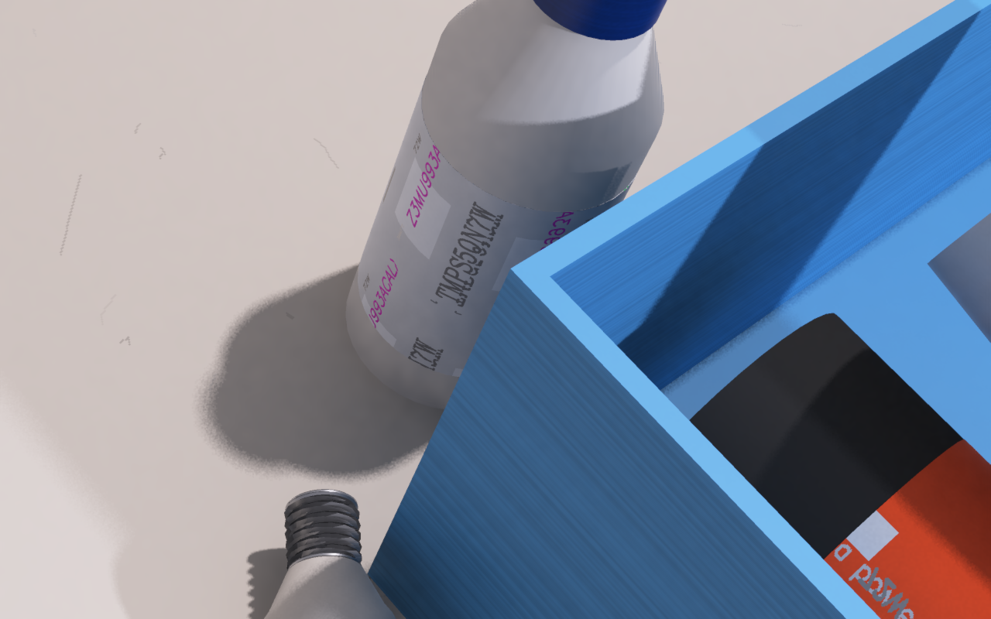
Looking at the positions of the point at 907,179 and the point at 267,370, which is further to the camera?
the point at 907,179

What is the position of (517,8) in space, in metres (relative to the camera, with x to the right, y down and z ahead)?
(0.005, -0.061, 0.368)

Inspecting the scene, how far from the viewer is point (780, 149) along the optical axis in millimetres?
373

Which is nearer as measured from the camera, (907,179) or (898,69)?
(898,69)

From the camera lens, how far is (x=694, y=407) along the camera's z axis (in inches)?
18.41

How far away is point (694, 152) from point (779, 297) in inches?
2.39

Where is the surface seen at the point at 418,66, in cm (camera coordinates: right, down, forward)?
(-2.2, -6.9, 51.6)

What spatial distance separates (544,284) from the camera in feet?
1.063

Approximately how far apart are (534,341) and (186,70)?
19.9cm

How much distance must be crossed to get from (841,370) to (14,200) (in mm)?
209

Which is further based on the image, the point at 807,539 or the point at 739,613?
the point at 807,539

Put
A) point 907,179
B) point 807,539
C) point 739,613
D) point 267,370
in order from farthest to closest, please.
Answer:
point 907,179
point 267,370
point 807,539
point 739,613

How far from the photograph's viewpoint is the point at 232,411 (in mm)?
432

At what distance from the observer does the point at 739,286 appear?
443mm

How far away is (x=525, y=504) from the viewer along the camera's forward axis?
35.5cm

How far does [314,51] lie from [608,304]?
17.4 cm

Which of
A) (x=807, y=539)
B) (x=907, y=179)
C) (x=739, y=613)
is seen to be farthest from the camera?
(x=907, y=179)

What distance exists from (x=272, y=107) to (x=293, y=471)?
114 mm

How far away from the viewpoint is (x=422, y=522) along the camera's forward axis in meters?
0.388

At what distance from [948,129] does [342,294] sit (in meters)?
0.167

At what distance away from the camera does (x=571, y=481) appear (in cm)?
34.0

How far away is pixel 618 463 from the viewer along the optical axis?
0.327 m

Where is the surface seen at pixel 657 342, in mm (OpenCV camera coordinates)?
(38, 8, 425)
